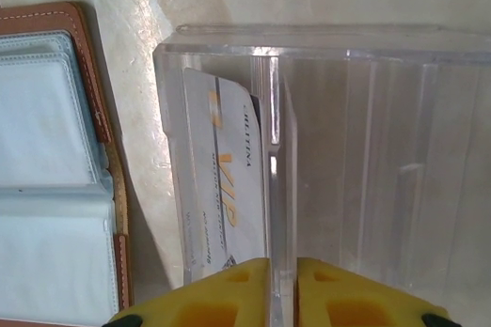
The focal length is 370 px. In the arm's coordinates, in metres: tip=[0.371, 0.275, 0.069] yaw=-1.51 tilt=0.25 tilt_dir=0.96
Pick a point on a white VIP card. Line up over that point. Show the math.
White VIP card: at (218, 181)
Going straight down, the gripper lands at: (309, 183)
Gap right in the image ~ -0.027 m
Gap up in the image ~ 0.011 m
Image right, in the arm's axes = (cos(yaw), sin(yaw)) = (cos(-1.51), sin(-1.51)) = (0.061, -0.998)
Image up, in the arm's axes = (-sin(yaw), cos(yaw)) = (0.998, 0.061)
Move = gap right * image right + gap up * image up = -0.027 * (0.061, -0.998) + 0.011 * (0.998, 0.061) = (0.009, 0.028) m
Target = tip + move = (0.371, 0.275) + (0.009, 0.028) = (0.380, 0.303) m
Length of the move = sqrt(0.009**2 + 0.028**2) = 0.029 m
Lined up to begin with (within 0.02 m)? 0.029 >= 0.02, so no
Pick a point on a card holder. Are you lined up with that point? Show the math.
Card holder: at (55, 263)
Going straight down, the gripper lands at: (309, 183)
Gap right in the image ~ -0.117 m
Gap up in the image ~ -0.047 m
Image right, in the arm's axes = (cos(yaw), sin(yaw)) = (cos(-1.51), sin(-1.51)) = (0.061, -0.998)
Image up, in the arm's axes = (-sin(yaw), cos(yaw)) = (0.998, 0.061)
Move = gap right * image right + gap up * image up = -0.117 * (0.061, -0.998) + (-0.047) * (0.998, 0.061) = (-0.054, 0.114) m
Target = tip + move = (0.371, 0.275) + (-0.054, 0.114) = (0.317, 0.389) m
Length of the move = sqrt((-0.054)**2 + 0.114**2) = 0.126 m
Lined up (within 0.02 m)? 0.126 >= 0.02, so no
